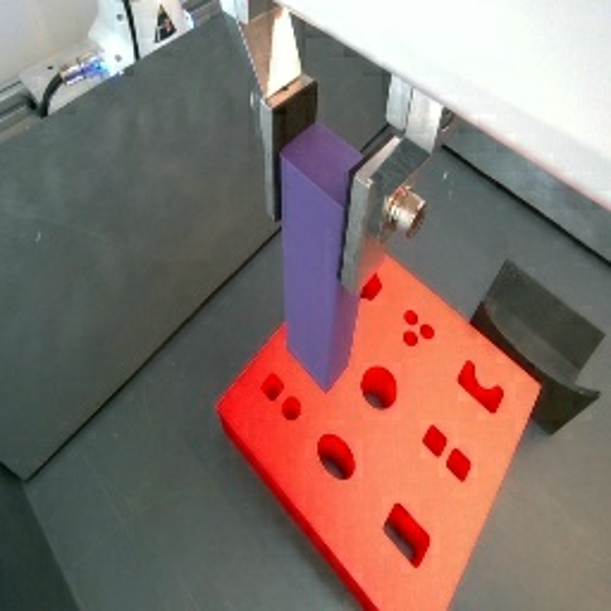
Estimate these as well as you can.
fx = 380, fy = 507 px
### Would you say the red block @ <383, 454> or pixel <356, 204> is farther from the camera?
The red block @ <383, 454>

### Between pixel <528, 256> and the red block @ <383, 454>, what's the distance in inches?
~12.9 in

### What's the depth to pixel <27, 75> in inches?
~26.4 in

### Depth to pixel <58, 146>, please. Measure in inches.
~14.2 in

